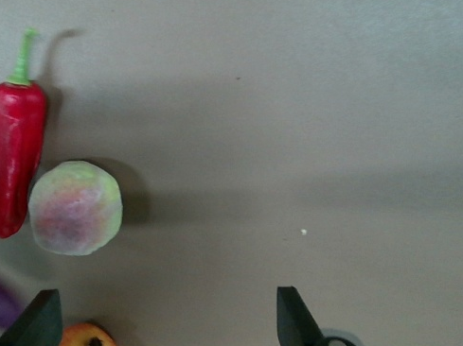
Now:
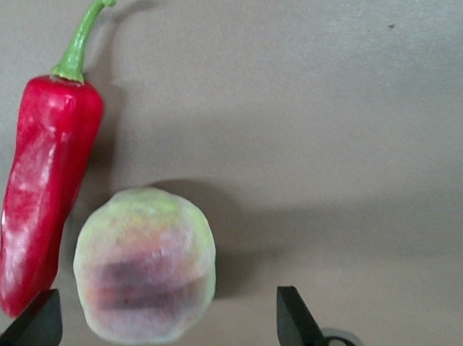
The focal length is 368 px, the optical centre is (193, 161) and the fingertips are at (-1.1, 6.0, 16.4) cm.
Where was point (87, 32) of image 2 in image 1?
[26, 53]
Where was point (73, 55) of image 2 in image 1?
[19, 68]
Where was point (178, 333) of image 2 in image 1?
[87, 249]
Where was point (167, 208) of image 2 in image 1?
[88, 175]
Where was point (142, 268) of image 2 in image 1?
[67, 209]
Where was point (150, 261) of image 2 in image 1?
[72, 205]
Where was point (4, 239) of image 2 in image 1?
out of view
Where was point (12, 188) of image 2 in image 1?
out of view
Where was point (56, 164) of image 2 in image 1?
[17, 141]
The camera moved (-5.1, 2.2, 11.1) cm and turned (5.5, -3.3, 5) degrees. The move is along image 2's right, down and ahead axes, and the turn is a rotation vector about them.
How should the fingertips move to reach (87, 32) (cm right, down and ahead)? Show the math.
Same point in image 1: (26, 53)
Lens distortion: small
With the camera's turn undone = (26, 53) rotated by (-5.5, 3.3, -5) degrees = (47, 106)
Shift in y = 106 - 32 = 74 px
Pixels from centre = 106 - 161 = -55 px
Depth = (focal length × move down - pixels from centre × move ahead) / shift = (368 × 2.2 - (-55) × 11.1) / 74 = (809.6 - (-610.5)) / 74 = 1420.1 / 74 = 19.2 cm
Right of the camera = (x - centre x) × depth / focal length = (87 - 193) × 19.2 / 368 = -5.5 cm
Down from the camera = (y - centre y) × depth / focal length = (32 - 161) × 19.2 / 368 = -6.7 cm
Offset = (right, down, depth) - fingertips = (-5.5, -6.7, 19.2) - (-1.1, 6.0, 16.4) = (-4.4, -12.7, 2.8) cm
Between the fingers? no
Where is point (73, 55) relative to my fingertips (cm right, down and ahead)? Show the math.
Same point in image 1: (19, 68)
Lens distortion: small
With the camera's turn undone = (19, 68) rotated by (-5.5, 3.3, -5) degrees = (41, 120)
Shift in y = 120 - 55 = 65 px
Pixels from centre = 120 - 161 = -41 px
Depth = (focal length × move down - pixels from centre × move ahead) / shift = (368 × 2.2 - (-41) × 11.1) / 65 = (809.6 - (-455.1)) / 65 = 1264.7 / 65 = 19.5 cm
Right of the camera = (x - centre x) × depth / focal length = (73 - 193) × 19.5 / 368 = -6.4 cm
Down from the camera = (y - centre y) × depth / focal length = (55 - 161) × 19.5 / 368 = -5.6 cm
Offset = (right, down, depth) - fingertips = (-6.4, -5.6, 19.5) - (-1.1, 6.0, 16.4) = (-5.3, -11.6, 3.1) cm
Between the fingers? no
